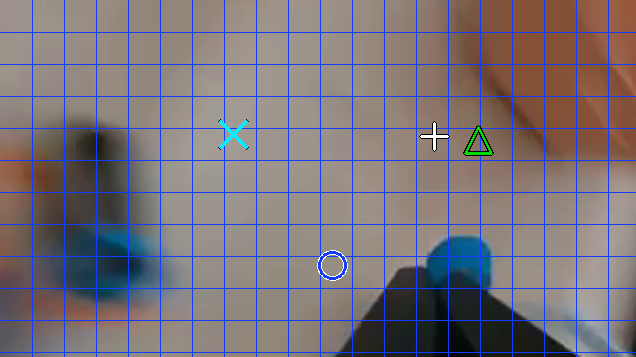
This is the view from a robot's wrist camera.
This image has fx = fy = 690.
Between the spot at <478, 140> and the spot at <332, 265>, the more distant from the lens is the spot at <478, 140>.
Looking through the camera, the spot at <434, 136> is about 0.320 m away.
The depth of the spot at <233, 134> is 0.261 m.
